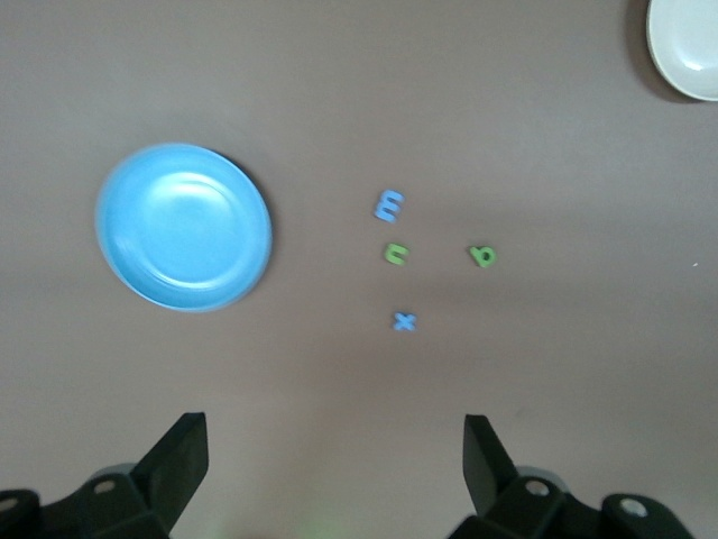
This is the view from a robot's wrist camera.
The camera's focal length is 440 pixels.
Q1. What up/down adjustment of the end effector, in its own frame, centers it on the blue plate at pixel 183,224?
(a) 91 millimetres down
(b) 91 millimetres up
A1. (b)

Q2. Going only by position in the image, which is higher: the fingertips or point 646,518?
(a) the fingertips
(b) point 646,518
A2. (a)

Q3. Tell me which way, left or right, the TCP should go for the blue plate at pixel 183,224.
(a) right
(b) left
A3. (b)

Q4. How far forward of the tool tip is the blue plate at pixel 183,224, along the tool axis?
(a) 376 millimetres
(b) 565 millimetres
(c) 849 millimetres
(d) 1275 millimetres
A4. (a)

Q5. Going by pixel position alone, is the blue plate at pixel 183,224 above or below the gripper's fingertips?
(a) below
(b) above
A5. (b)

